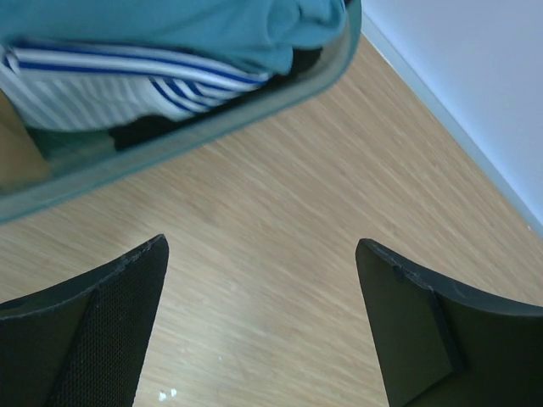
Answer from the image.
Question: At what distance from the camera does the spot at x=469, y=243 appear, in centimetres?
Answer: roughly 49.4 centimetres

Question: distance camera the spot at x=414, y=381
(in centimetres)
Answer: roughly 9.4 centimetres

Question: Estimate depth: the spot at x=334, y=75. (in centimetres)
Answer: roughly 27.0 centimetres

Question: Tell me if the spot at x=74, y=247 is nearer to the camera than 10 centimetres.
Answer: no

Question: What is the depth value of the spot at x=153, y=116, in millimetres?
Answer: roughly 231 millimetres

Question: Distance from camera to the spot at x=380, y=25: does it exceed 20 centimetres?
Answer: yes

